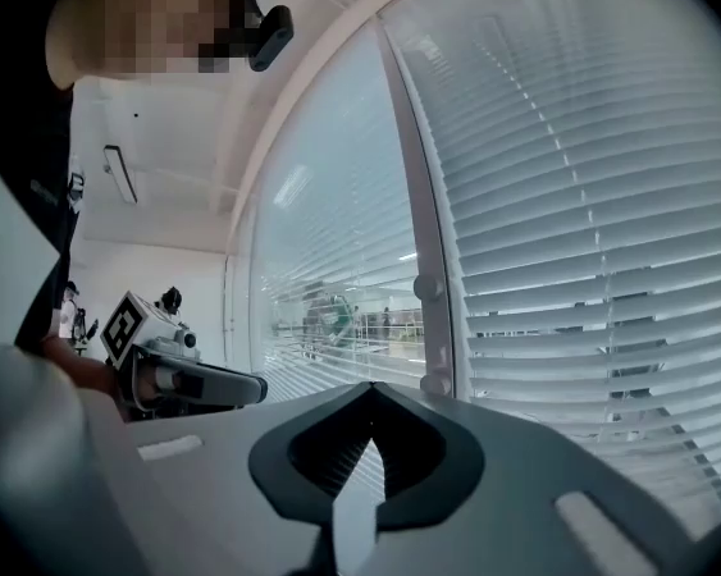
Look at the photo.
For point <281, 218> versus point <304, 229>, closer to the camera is point <304, 229>.
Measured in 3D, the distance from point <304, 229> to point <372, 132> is 13.3in.
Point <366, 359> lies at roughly 13.5in from the camera.
